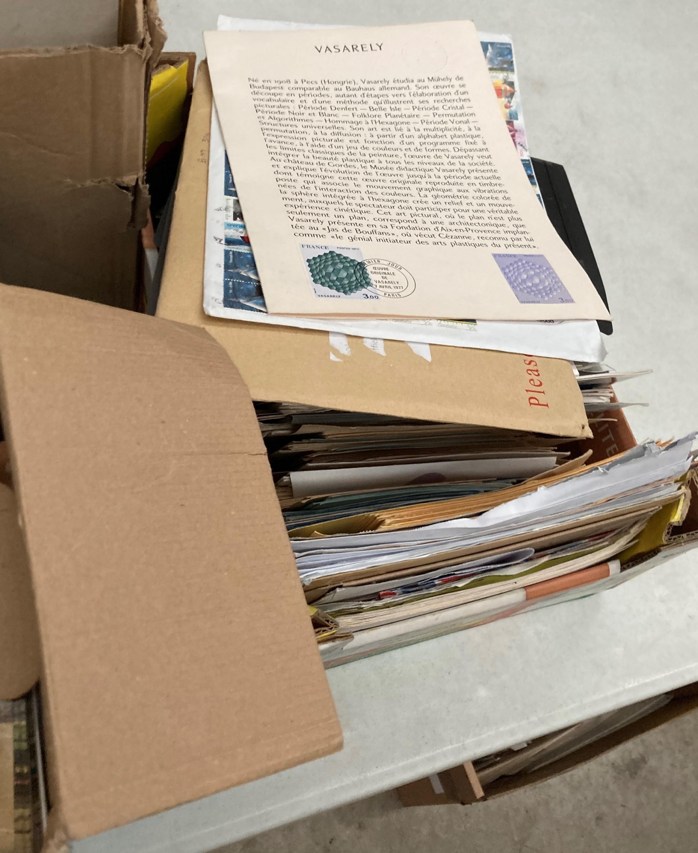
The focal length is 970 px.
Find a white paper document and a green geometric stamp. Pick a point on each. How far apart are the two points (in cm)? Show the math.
White paper document: at (386, 178), depth ~ 63.0 cm
Green geometric stamp: at (339, 272), depth ~ 58.1 cm
Gap across the image ~ 7.5 cm
Depth gap = 63.0 - 58.1 = 4.9 cm
Total distance = sqrt(gap across the image**2 + depth gap**2) = sqrt(7.5**2 + 4.9**2) = 9.0 cm
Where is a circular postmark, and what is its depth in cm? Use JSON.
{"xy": [389, 278], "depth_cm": 58.6}
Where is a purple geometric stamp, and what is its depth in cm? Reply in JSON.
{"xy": [532, 279], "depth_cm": 61.6}
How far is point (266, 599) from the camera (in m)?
0.435
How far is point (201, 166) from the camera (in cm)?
61.7
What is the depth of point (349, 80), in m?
0.672
